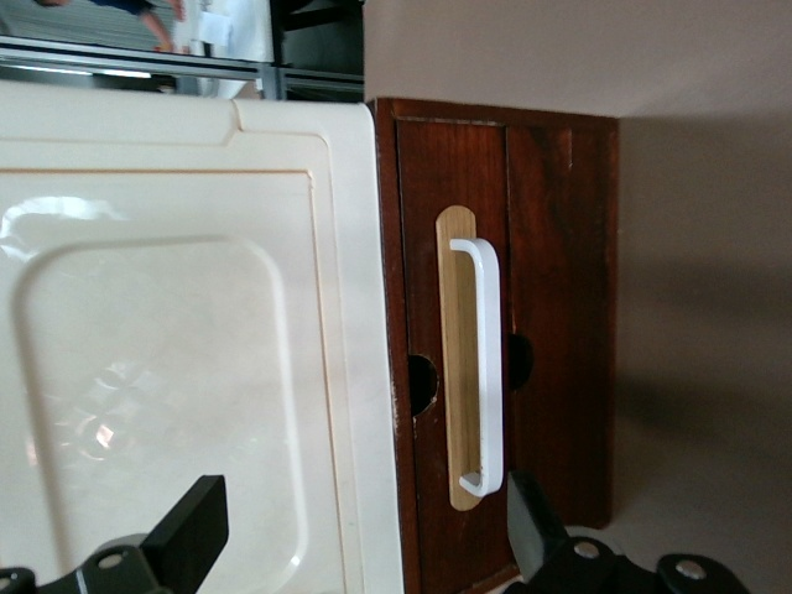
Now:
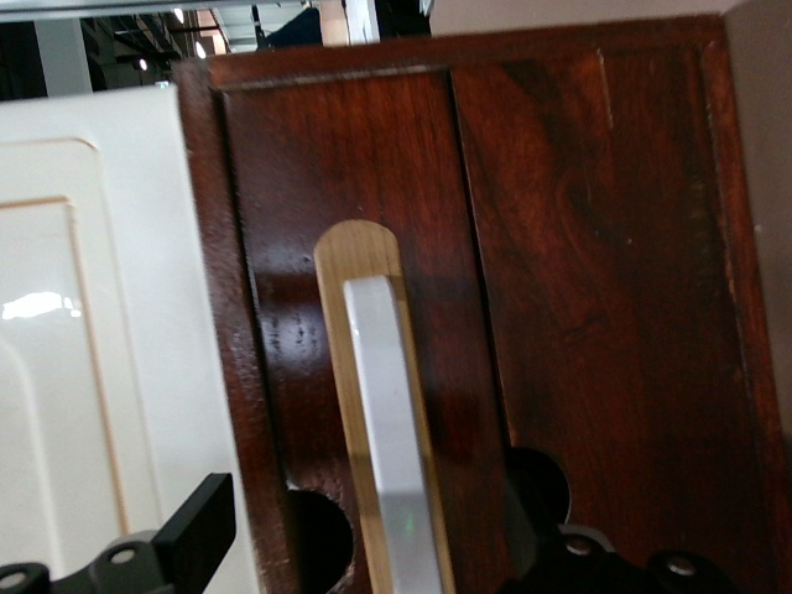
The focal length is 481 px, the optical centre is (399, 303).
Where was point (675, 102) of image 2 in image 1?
[595, 162]
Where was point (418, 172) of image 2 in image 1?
[487, 182]
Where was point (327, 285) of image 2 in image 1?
[442, 240]
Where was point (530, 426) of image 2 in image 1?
[523, 322]
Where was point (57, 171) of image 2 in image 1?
[301, 153]
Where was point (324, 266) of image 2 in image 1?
[442, 230]
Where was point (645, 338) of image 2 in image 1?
[572, 280]
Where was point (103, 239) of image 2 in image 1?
[324, 199]
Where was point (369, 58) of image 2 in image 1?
[470, 113]
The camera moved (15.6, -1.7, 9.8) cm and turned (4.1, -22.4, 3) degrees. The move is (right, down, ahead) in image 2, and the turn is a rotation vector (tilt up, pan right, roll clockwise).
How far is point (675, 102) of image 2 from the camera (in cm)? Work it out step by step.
Same point in image 1: (595, 162)
Lens distortion: small
Without the rotation = (595, 162) rotated by (-4.1, 22.4, -3) degrees = (854, 146)
Disparity in x = 854 - 675 = 179 px
Pixels from centre = 854 - 399 = 455 px
Depth = (focal length × move right - pixels from centre × move ahead) / disparity = (481 × 15.6 - 455 × 9.8) / 179 = (7503.6 - 4459) / 179 = 3044.6 / 179 = 17.0 cm
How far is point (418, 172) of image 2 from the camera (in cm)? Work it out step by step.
Same point in image 1: (487, 182)
Lens distortion: small
Without the rotation = (487, 182) rotated by (-4.1, 22.4, -3) degrees = (698, 191)
Disparity in x = 698 - 418 = 280 px
Pixels from centre = 698 - 399 = 299 px
Depth = (focal length × move right - pixels from centre × move ahead) / disparity = (481 × 15.6 - 299 × 9.8) / 280 = (7503.6 - 2930.2) / 280 = 4573.4 / 280 = 16.3 cm
